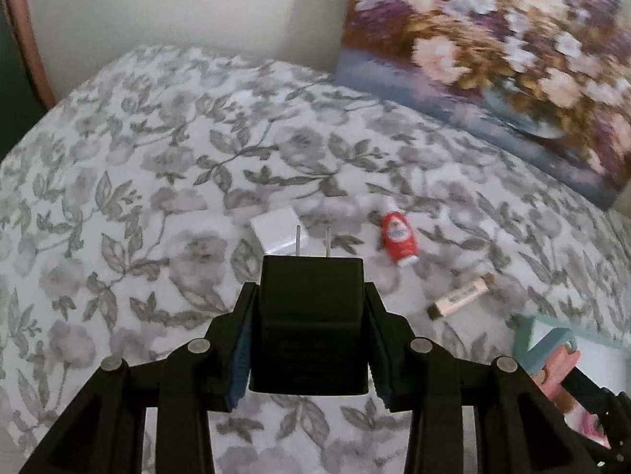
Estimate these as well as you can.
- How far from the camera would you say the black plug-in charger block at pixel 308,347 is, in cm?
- About 9.0 centimeters.
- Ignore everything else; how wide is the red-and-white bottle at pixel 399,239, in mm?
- Just about 30 millimeters.
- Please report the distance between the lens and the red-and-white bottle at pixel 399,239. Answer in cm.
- The red-and-white bottle at pixel 399,239 sits about 27.6 centimeters away.
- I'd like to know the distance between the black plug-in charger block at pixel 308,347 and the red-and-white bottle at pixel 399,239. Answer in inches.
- Straight line: 8.2 inches.
